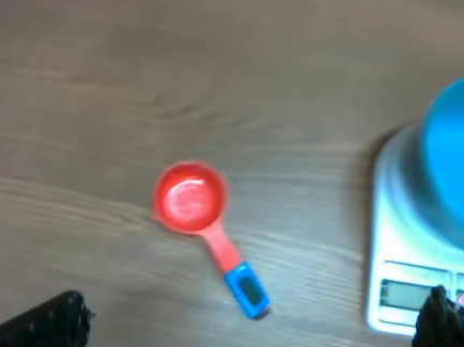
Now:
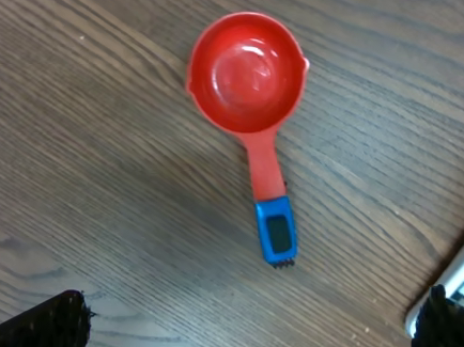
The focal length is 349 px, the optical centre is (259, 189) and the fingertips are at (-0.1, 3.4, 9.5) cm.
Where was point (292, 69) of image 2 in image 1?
[215, 184]
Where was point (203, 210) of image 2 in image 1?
[191, 300]
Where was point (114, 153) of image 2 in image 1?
[116, 284]
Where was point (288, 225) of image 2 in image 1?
[254, 282]
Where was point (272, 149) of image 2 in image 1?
[222, 233]
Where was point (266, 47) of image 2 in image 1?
[195, 179]
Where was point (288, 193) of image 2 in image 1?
[245, 261]
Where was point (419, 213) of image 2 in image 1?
[333, 242]
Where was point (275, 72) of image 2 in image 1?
[206, 190]
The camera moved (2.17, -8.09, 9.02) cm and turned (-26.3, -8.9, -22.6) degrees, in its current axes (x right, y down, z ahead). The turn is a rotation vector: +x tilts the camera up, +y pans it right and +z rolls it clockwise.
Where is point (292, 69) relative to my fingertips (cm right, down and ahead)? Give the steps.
Match in image 1: (215, 184)
Lens distortion: small
With the camera's turn undone = (215, 184) rotated by (26.3, 8.9, 22.6) degrees = (307, 7)
Parallax in y = 7 − 69 = -62 px
Pixels from centre = 7 − 189 = -182 px
Depth = (focal length × move down − pixels from centre × move ahead) / parallax = (349 × (-8.09) − (-182) × 9.02) / (-62) = (-2823.41 − (-1641.64)) / (-62) = -1181.77 / (-62) = 19.1 cm
Right of the camera = (x − centre x) × depth / focal length = (292 − 259) × 19.1 / 349 = 1.8 cm
Down from the camera = (y − centre y) × depth / focal length = (69 − 189) × 19.1 / 349 = -6.6 cm
Offset = (right, down, depth) − fingertips = (1.8, -6.6, 19.1) − (-0.1, 3.4, 9.5) = (1.9, -10.0, 9.6) cm
If I closed now, would that point be between the fingertips? no
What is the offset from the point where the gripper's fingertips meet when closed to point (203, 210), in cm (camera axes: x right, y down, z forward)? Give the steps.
Match in image 1: (191, 300)
Lens distortion: small
With the camera's turn undone = (191, 300) rotated by (26.3, 8.9, 22.6) degrees = (242, 116)
Parallax in y = 116 − 210 = -94 px
Pixels from centre = 116 − 189 = -73 px
Depth = (focal length × move down − pixels from centre × move ahead) / parallax = (349 × (-8.09) − (-73) × 9.02) / (-94) = (-2823.41 − (-658.46)) / (-94) = -2164.95 / (-94) = 23.0 cm
Right of the camera = (x − centre x) × depth / focal length = (203 − 259) × 23.0 / 349 = -3.7 cm
Down from the camera = (y − centre y) × depth / focal length = (210 − 189) × 23.0 / 349 = 1.4 cm
Offset = (right, down, depth) − fingertips = (-3.7, 1.4, 23.0) − (-0.1, 3.4, 9.5) = (-3.6, -2.0, 13.5) cm
If I closed now, would that point be between the fingertips? no
